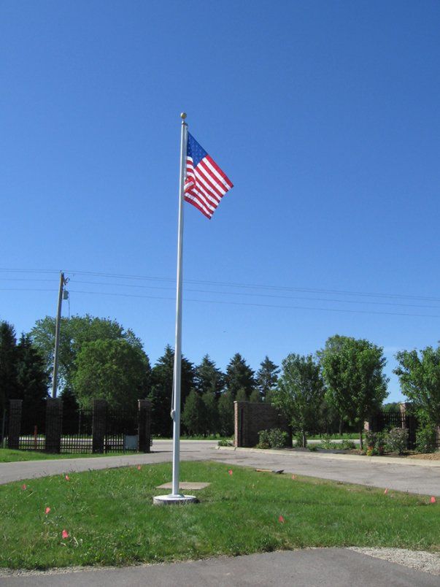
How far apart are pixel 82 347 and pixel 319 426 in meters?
39.2

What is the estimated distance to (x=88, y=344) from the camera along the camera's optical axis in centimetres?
6544

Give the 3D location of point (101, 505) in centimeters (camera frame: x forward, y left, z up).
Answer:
(955, 193, -345)

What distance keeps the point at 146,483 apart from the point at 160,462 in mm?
8355

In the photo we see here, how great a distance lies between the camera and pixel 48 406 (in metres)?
29.2

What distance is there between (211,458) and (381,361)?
935 centimetres

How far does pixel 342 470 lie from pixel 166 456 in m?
9.63

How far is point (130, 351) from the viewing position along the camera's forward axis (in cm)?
6506

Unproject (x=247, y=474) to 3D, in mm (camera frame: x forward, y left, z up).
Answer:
(15805, -748, -4869)

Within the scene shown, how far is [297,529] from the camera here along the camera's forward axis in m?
7.53

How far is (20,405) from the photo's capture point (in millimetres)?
28859

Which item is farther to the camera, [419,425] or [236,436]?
[236,436]

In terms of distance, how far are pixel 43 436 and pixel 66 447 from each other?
9.94 feet

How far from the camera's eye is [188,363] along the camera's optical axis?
259 ft

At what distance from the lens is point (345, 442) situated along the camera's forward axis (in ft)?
100

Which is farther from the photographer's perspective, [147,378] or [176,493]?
[147,378]

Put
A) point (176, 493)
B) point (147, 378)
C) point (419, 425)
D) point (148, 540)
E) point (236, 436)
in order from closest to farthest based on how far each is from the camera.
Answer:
point (148, 540)
point (176, 493)
point (419, 425)
point (236, 436)
point (147, 378)

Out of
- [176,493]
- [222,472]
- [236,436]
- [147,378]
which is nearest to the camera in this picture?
[176,493]

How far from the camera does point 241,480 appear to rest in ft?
45.1

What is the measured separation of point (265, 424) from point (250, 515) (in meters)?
25.0

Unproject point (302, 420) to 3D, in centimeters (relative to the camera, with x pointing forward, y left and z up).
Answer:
(3034, -427, -659)

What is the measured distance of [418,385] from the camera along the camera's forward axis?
2267cm

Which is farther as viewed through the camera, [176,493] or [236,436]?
[236,436]
